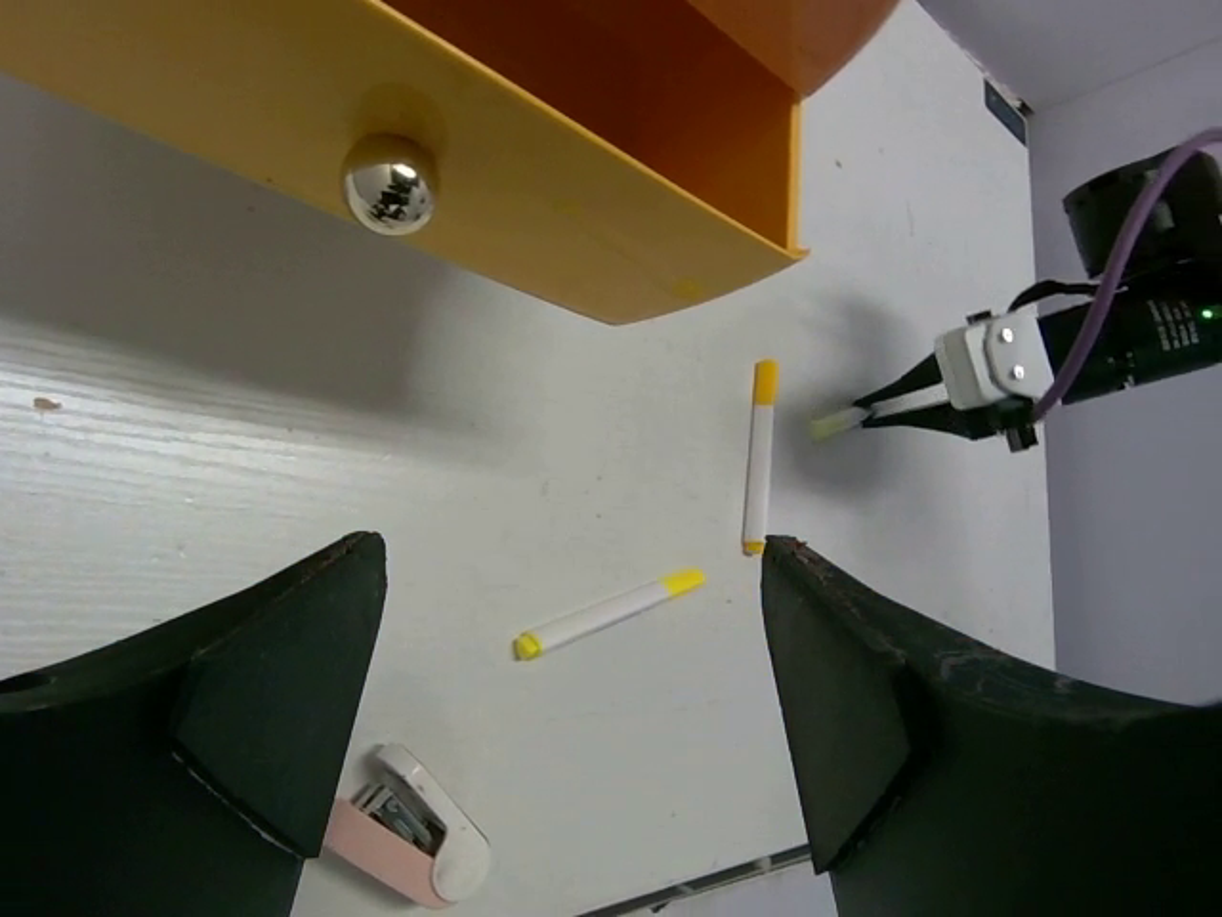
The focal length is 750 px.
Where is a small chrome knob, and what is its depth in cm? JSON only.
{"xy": [388, 170], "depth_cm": 17.1}
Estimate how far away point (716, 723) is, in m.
0.430
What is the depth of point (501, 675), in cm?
34.2
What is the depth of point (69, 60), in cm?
15.4
